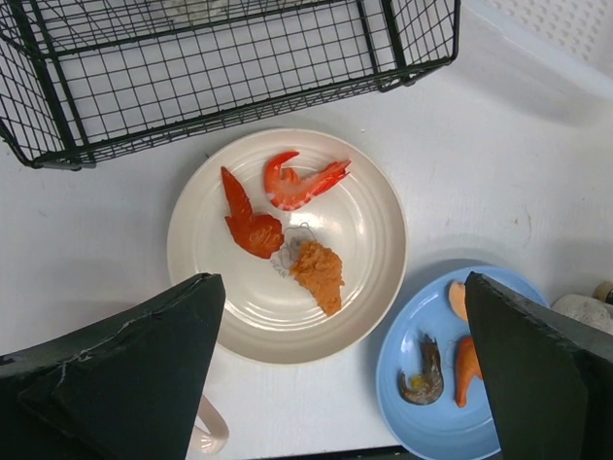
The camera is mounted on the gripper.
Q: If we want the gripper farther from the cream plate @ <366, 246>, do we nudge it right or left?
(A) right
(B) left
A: B
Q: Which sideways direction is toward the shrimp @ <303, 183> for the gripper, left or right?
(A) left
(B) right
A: A
